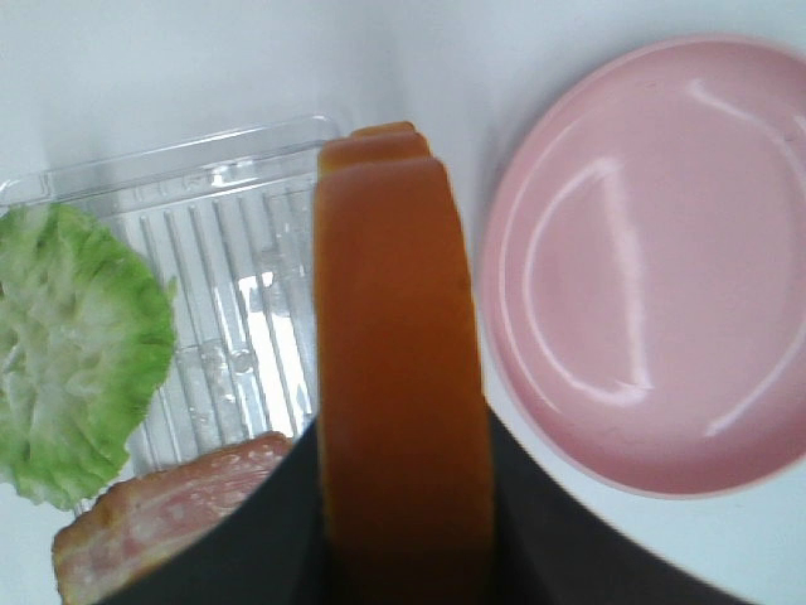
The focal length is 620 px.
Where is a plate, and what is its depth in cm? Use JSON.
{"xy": [645, 259], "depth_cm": 30.6}
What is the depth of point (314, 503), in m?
0.080
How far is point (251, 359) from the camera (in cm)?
29.4
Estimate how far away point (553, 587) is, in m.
0.061
